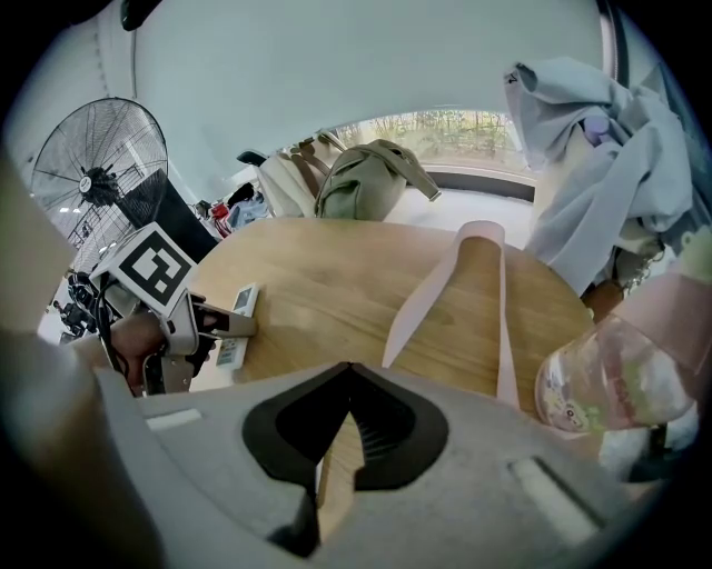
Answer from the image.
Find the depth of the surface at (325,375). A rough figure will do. roughly 3in
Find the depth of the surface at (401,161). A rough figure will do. roughly 12in
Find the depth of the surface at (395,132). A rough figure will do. roughly 23in
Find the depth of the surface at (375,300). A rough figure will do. roughly 8in
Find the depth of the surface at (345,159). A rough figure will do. roughly 11in
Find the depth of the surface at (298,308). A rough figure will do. roughly 9in
